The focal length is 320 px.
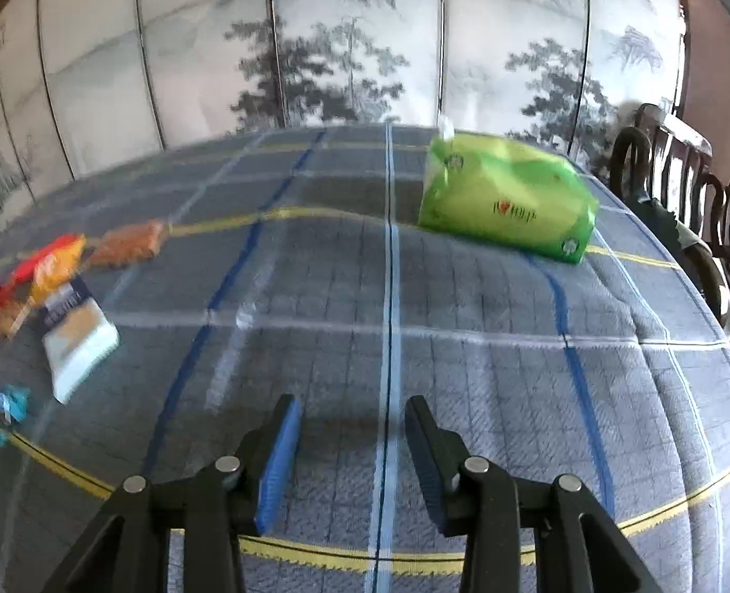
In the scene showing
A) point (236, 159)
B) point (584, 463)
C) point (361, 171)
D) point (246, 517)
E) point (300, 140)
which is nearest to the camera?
point (246, 517)

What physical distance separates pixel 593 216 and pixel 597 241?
0.269 feet

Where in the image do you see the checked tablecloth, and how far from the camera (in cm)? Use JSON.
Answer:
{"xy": [462, 323], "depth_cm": 16.6}

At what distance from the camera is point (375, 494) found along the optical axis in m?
0.105

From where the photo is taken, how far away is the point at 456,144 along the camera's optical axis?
21.7cm

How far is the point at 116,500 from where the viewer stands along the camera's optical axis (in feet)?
0.154

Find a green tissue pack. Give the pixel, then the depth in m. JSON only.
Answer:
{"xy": [509, 207], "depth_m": 0.199}

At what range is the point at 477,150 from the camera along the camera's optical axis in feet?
0.682

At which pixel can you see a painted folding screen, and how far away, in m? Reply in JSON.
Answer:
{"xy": [357, 60], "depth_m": 0.771}

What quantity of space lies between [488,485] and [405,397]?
0.073 meters

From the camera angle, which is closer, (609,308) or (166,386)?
(166,386)

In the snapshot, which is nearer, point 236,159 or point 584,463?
point 584,463

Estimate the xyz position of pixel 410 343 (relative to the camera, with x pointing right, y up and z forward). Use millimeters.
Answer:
(22, -23, 157)

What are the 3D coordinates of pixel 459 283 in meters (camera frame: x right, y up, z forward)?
(0.054, 0.008, 0.181)

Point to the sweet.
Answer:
[6, 406]

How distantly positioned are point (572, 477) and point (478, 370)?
8.5 centimetres

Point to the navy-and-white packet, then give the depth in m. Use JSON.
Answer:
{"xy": [77, 338], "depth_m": 0.139}

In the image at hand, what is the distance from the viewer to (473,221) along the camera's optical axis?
0.213 m

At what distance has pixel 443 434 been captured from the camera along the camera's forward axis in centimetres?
8.7

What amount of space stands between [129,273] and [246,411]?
17.5cm

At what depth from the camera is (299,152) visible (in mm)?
388

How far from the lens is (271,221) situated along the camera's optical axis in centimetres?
24.6
